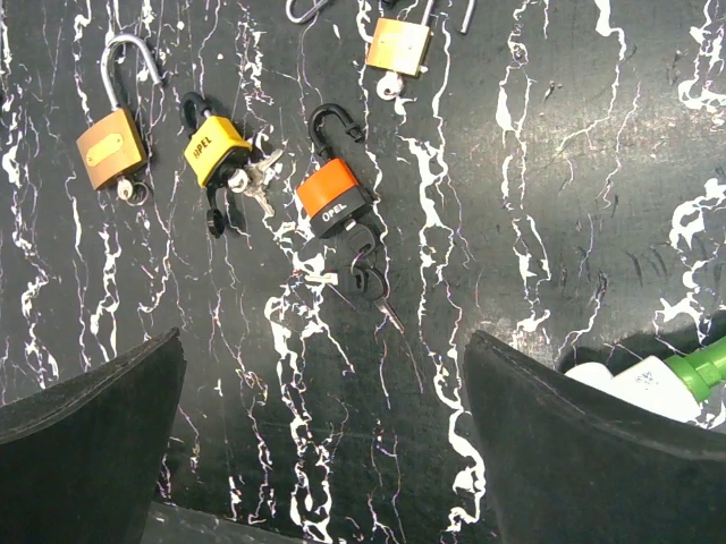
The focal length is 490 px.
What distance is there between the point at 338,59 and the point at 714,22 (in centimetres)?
22.3

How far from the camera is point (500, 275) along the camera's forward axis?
0.34 m

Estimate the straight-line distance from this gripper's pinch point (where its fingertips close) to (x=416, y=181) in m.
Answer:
0.22

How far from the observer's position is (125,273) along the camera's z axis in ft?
1.50

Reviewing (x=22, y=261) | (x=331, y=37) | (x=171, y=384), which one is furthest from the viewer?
(x=22, y=261)

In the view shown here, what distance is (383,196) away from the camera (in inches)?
14.13

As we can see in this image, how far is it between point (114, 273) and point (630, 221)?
0.43 meters

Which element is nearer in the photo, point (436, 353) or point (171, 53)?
point (436, 353)

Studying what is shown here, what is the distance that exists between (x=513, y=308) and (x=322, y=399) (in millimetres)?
168

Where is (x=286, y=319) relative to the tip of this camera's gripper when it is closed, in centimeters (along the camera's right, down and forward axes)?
(-4.5, 2.0, 25.4)

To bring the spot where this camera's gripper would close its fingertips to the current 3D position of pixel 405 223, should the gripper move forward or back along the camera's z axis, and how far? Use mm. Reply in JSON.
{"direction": "forward", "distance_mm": 208}

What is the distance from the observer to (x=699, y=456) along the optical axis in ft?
0.19

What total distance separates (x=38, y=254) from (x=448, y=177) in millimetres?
437

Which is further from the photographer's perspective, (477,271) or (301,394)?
(301,394)

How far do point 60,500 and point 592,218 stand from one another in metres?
0.31

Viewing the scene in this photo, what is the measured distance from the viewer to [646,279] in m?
0.31

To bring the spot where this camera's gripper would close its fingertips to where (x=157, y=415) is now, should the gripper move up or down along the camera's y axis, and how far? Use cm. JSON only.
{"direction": "down", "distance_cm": 1.8}

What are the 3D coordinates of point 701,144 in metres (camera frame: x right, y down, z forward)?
(0.191, -0.072, 0.290)

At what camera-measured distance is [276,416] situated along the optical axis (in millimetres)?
420

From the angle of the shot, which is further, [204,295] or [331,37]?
[204,295]

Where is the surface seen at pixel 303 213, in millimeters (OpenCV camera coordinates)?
(-47, -46, 383)

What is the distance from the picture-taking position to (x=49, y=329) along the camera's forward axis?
1.670ft

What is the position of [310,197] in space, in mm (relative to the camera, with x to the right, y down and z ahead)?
(-39, -54, 357)

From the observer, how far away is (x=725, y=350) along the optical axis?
277 mm

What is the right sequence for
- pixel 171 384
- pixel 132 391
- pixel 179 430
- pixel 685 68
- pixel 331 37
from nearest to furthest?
pixel 132 391 → pixel 171 384 → pixel 685 68 → pixel 331 37 → pixel 179 430

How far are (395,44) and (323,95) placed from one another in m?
0.06

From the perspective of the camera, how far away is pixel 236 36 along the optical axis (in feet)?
1.25
